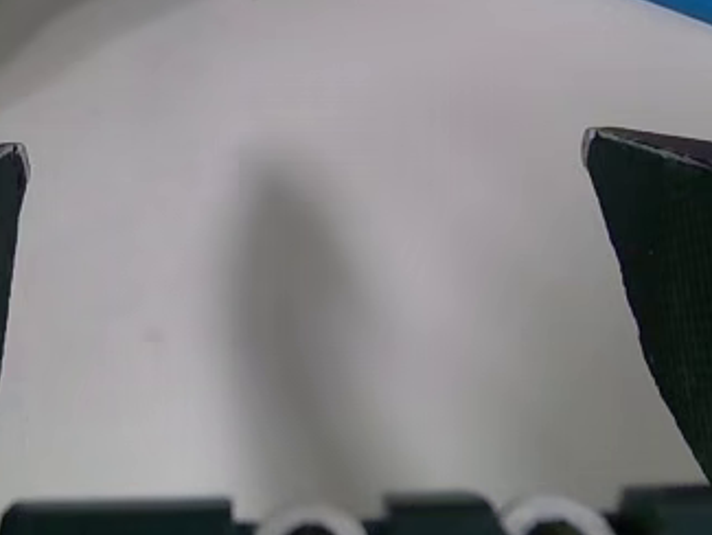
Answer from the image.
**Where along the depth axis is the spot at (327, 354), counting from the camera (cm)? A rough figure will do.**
It's 15 centimeters away.

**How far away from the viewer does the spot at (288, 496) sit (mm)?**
141 millimeters.

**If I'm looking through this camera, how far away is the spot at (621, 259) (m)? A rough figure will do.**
Looks like 0.10 meters.

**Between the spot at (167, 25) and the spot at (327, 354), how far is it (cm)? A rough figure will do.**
About 9 centimeters, straight-line.

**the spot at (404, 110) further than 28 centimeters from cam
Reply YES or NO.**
NO

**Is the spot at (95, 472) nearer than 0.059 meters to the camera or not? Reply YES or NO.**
NO

